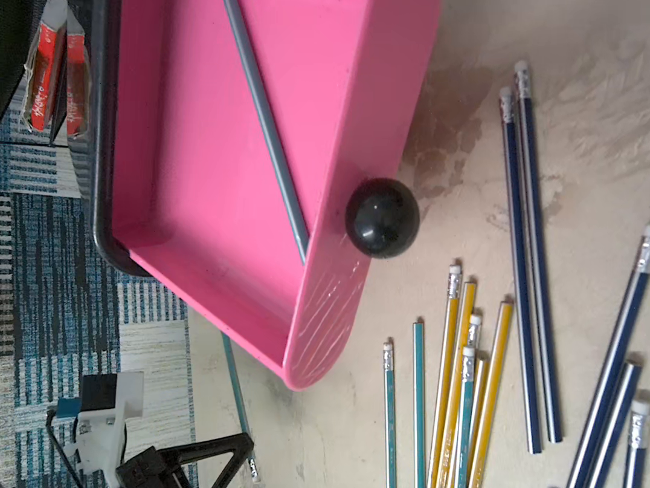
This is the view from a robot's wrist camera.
the spot at pixel (323, 337)-to-spot at pixel (199, 13) depth gap (metres) ... 0.058
measured distance the spot at pixel (323, 337) to the black knob near (381, 226) (metres) ... 0.065
distance the spot at pixel (142, 86) to the spot at pixel (205, 35) (metres) ... 0.049
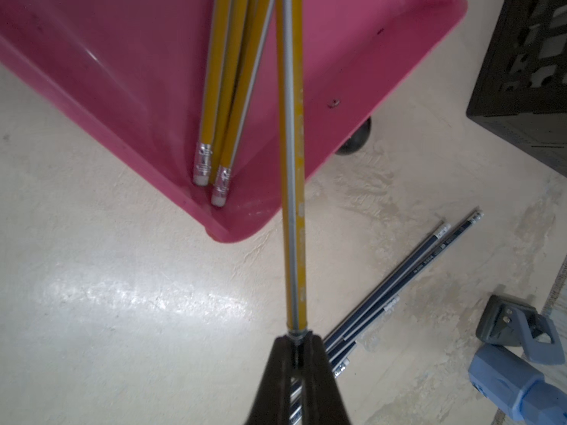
the open pink drawer near (115, 68)-to-spot at pixel (200, 354) depth gap (metres) ... 0.074
measured distance the spot at pixel (302, 370) to the open pink drawer near (115, 68) (metres) ... 0.140
distance the spot at pixel (200, 354) to the spot at pixel (153, 407) (metres) ... 0.046
